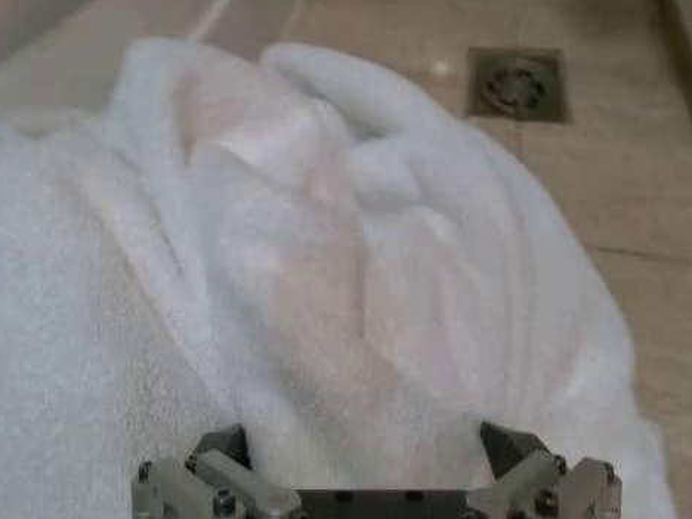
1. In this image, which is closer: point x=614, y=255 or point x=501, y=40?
point x=614, y=255
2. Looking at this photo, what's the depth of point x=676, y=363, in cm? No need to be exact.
35
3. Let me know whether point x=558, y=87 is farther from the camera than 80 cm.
No.
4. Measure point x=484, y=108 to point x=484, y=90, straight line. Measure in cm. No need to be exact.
2
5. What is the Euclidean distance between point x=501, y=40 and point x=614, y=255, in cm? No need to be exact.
23
